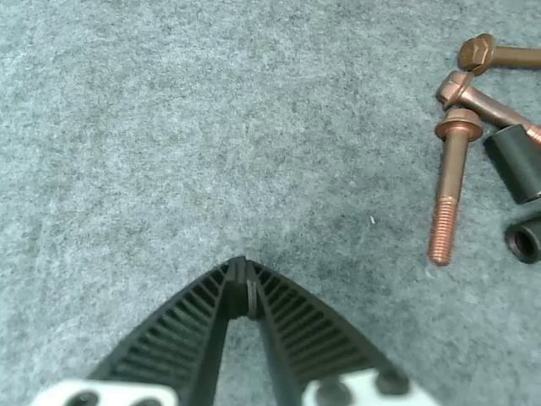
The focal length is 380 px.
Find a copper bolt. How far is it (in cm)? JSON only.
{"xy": [461, 127], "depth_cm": 18.1}
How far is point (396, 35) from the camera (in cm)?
21.9
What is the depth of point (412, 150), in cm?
19.1
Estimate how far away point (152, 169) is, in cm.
18.3
